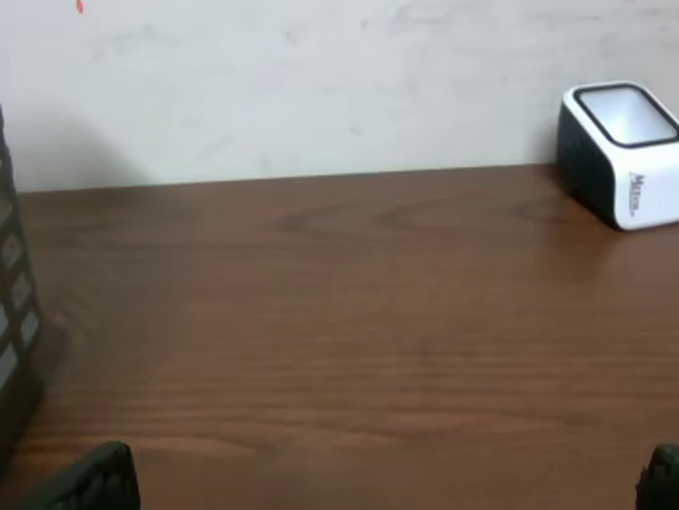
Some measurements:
In this image, the scanner at pixel (633, 154) sits on the gripper's right.
Moving straight along its axis, the tool tip reaches the level of the scanner at pixel (633, 154) after 39.1 cm.
